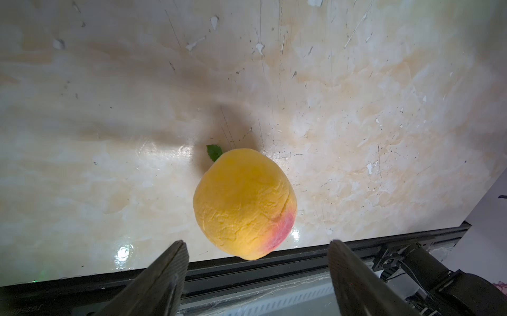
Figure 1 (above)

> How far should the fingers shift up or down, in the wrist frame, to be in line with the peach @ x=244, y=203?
Up: 1.5 centimeters.
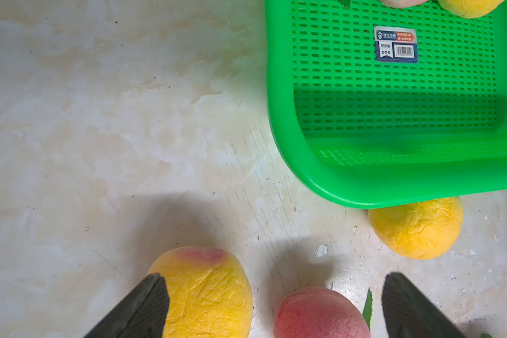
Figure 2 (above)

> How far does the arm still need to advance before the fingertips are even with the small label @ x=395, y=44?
23.3 centimeters.
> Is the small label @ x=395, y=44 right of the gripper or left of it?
Right.
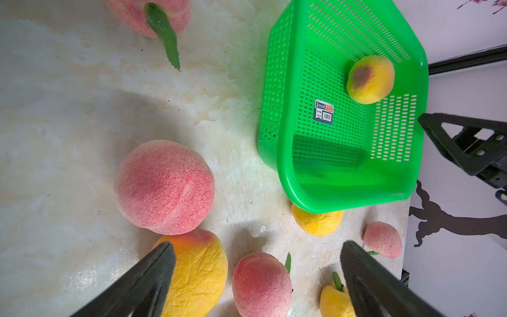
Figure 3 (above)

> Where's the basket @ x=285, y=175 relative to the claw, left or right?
Right.
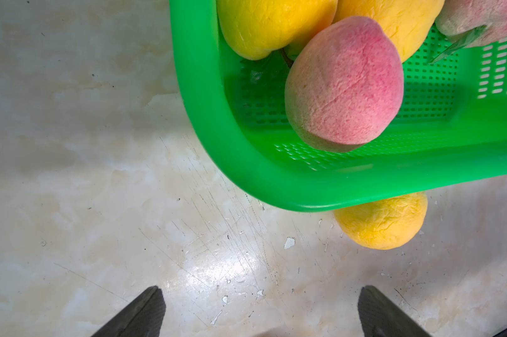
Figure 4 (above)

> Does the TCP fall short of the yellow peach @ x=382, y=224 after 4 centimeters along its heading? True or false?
True.
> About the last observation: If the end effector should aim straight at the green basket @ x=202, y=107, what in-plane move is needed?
Left: 2.1 centimeters, then up: 7.5 centimeters.
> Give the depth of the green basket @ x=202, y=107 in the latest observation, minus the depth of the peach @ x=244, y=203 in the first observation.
-2.5 centimeters.
